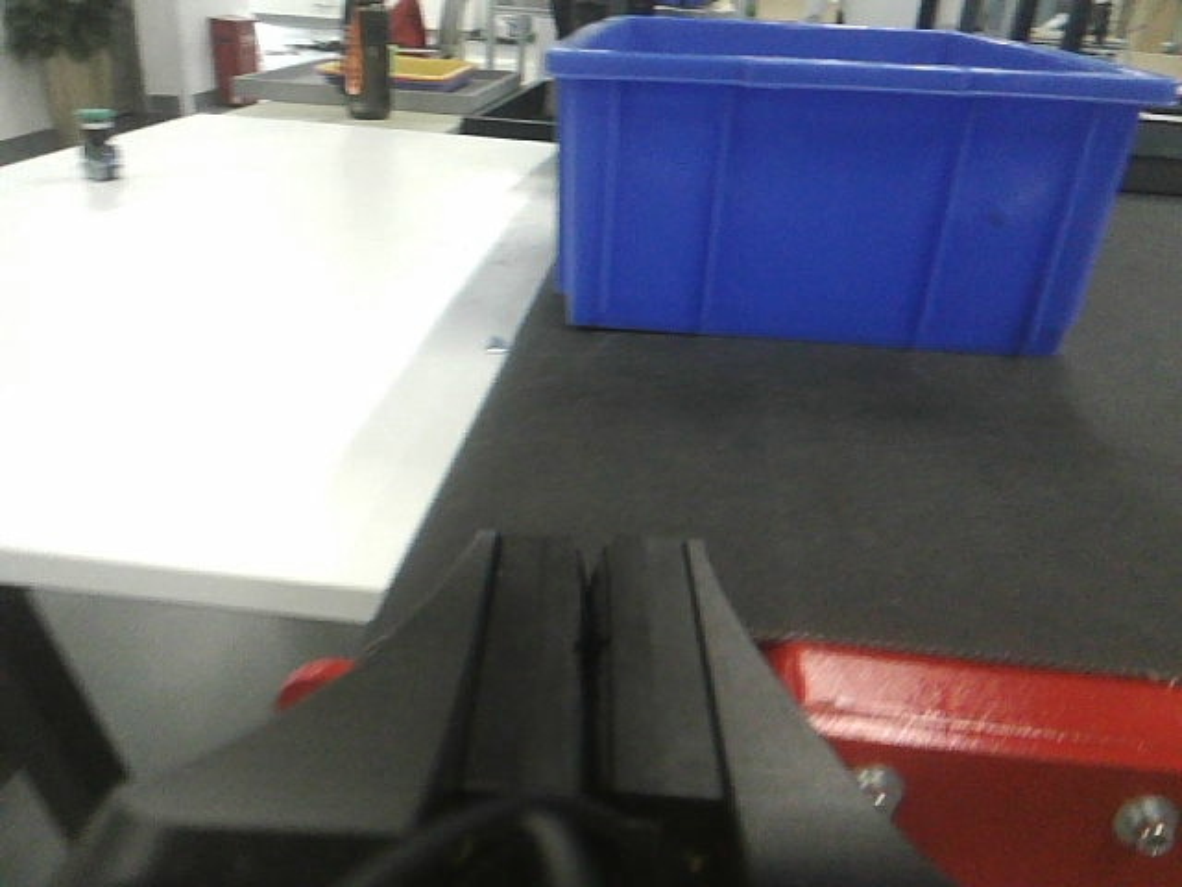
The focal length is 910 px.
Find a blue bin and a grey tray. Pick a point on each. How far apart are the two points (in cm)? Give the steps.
Blue bin: pixel (900, 189), depth ≈ 52.6 cm
Grey tray: pixel (277, 84), depth ≈ 134.5 cm
Difference in the image plane ≈ 70.6 cm
Depth difference = 134.5 - 52.6 = 81.9 cm
Straight-line distance = sqrt(difference in the image plane^2 + depth difference^2) = sqrt(70.6^2 + 81.9^2) = 108.1 cm
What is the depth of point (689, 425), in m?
0.474
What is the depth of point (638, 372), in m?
0.538
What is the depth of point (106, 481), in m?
0.457
